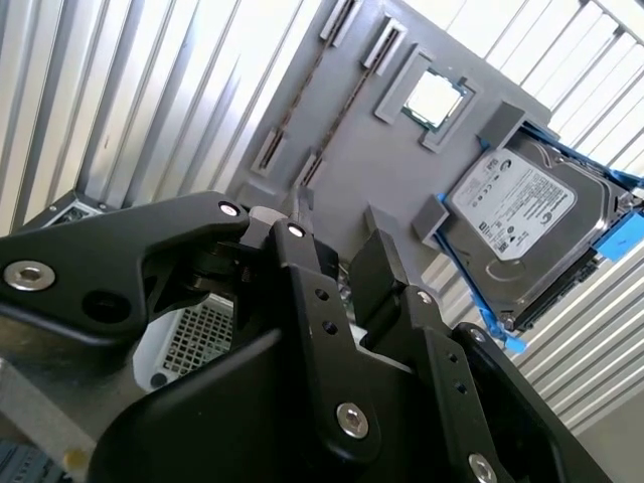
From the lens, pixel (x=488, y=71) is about 30cm away.
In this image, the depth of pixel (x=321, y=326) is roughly 8cm.
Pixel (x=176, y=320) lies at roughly 30cm from the camera.
